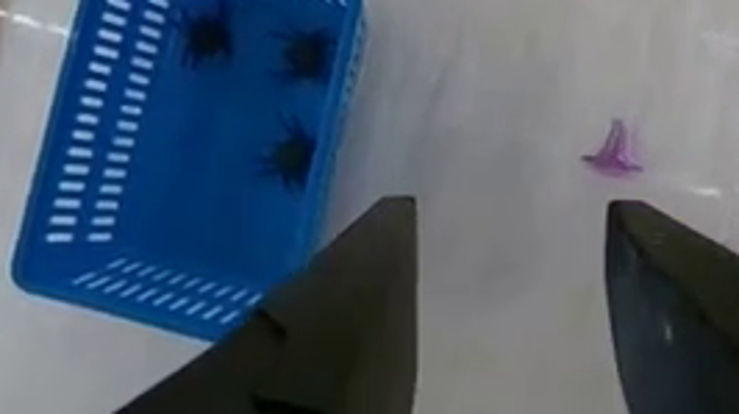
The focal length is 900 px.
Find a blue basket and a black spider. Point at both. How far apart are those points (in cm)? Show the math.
Blue basket: at (168, 220), depth ≈ 39.4 cm
Black spider: at (287, 165), depth ≈ 38.8 cm
Offset in the image plane ≈ 5.9 cm
Depth offset = 39.4 - 38.8 = 0.6 cm
Straight-line distance = sqrt(offset in the image plane^2 + depth offset^2) = sqrt(5.9^2 + 0.6^2) = 5.9 cm
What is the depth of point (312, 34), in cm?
39.1
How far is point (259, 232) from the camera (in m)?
0.387
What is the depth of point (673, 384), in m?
0.083
